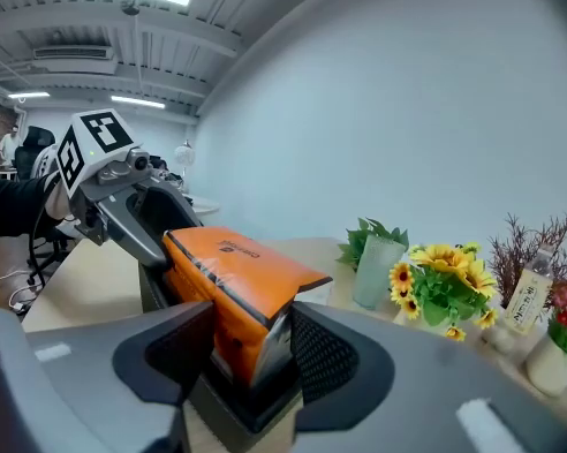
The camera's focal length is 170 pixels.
camera proximity the point at [226, 155] vs the point at [271, 193]: the point at [271, 193]
distant one of the point at [150, 92], the point at [368, 296]: the point at [150, 92]
the point at [160, 251] camera range: 0.14 m
range to the point at [208, 212]: 0.99 m
estimated depth of the point at [269, 197]: 1.47 m
